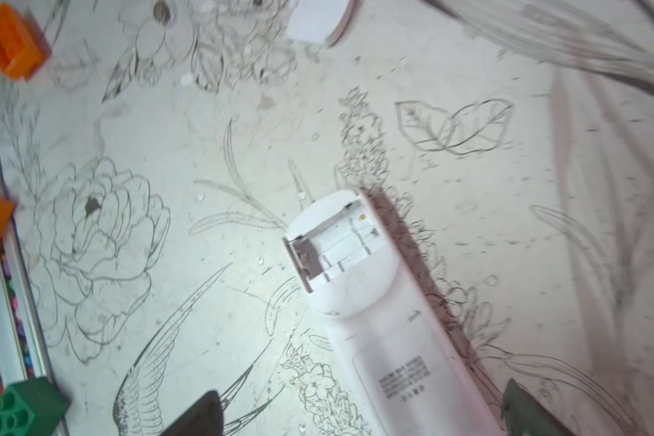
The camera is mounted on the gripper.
Operator: how far do the fingers have to go forward to get to the white remote control @ (385, 329)
Robot: 0.056 meters.
Operator: Give the horizontal offset in the image from the fingertips to the white remote control @ (385, 329).
Robot: Right 0.014 meters.
